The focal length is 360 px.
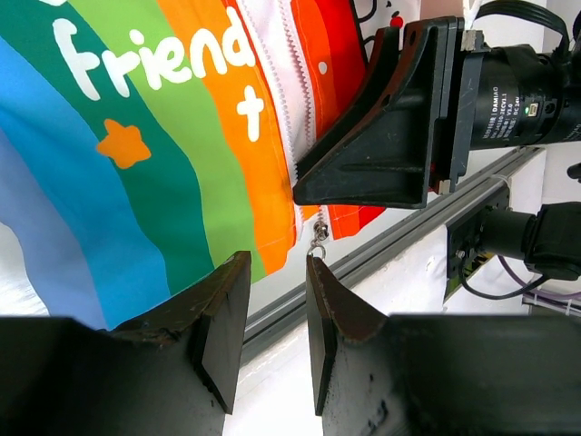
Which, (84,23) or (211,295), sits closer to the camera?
(211,295)

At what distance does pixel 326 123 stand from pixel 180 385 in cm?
23.2

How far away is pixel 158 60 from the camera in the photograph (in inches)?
6.73

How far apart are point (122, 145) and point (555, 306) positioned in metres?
0.842

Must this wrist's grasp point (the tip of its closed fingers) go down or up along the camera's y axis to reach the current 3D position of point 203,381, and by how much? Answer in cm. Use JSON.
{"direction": "down", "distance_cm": 1.9}

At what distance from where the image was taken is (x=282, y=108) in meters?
0.230

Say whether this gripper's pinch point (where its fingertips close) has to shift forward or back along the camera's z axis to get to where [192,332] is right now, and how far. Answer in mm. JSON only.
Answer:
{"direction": "back", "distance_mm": 78}

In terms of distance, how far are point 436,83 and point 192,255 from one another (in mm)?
158

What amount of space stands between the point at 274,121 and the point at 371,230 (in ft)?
0.513

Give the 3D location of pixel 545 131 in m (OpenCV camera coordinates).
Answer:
(0.154, -0.055, 0.214)

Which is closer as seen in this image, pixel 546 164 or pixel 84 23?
pixel 84 23

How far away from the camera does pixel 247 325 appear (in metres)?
0.253

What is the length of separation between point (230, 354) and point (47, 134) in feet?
0.373

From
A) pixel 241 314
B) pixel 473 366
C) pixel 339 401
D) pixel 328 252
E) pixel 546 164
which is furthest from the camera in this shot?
pixel 546 164

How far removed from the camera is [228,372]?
11.0cm

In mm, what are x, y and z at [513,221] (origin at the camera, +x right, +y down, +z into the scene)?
(288, 0, 457)

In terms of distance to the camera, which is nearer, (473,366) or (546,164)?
(473,366)

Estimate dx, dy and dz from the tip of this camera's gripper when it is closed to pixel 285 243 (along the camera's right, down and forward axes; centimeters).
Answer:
(0.3, -0.1, 10.4)

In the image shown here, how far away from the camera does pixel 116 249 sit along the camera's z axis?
0.562ft

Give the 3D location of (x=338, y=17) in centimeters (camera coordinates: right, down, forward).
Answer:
(3.4, -14.6, 25.4)

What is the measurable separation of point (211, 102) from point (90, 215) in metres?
0.086

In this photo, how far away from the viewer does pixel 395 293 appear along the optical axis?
1.250 ft

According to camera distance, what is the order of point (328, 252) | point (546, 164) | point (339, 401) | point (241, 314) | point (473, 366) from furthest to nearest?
point (546, 164) → point (328, 252) → point (241, 314) → point (339, 401) → point (473, 366)

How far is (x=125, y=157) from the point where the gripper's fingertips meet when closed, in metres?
0.084

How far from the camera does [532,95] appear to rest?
20.1 cm

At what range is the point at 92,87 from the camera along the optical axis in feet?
0.491

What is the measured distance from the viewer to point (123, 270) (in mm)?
173
